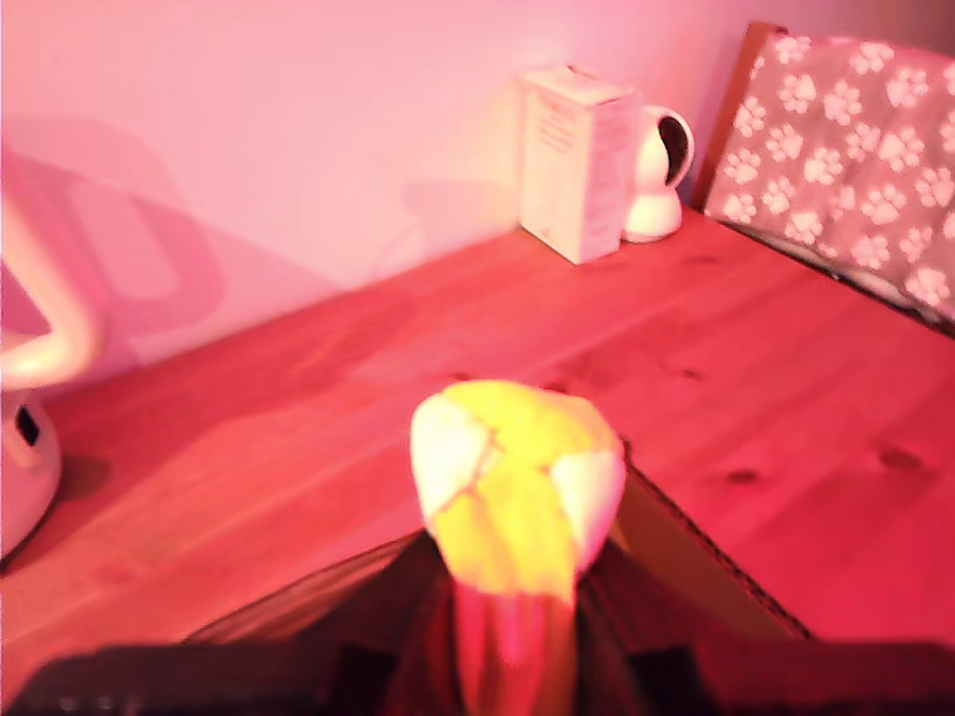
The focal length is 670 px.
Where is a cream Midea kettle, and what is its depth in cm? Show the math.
Pixel: (664, 137)
Edge pixels: (653, 238), (669, 110)
Size in the image = √((669 − 653)² + (238 − 110)²) = 129 px
Actual size ≈ 11.4 cm
Distance from the camera = focal length × actual size ÷ size in the image = 670 × 11.4 ÷ 129 = 59.2 cm
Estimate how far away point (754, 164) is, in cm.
65.0
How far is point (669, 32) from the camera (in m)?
0.637
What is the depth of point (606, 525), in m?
0.103
